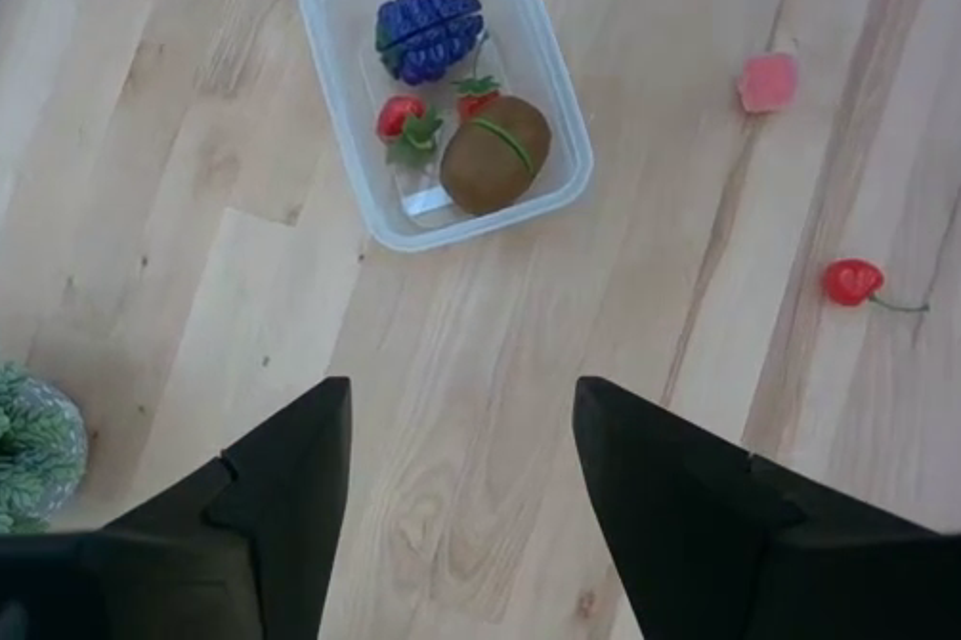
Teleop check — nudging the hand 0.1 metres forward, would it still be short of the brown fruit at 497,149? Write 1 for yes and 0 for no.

1

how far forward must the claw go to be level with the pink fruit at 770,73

0.263 metres

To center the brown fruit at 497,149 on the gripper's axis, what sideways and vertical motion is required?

right: 0.033 metres, then up: 0.020 metres

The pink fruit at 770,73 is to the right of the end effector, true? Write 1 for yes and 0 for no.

1

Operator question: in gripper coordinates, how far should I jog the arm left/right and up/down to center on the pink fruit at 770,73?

right: 0.186 metres, then up: 0.058 metres

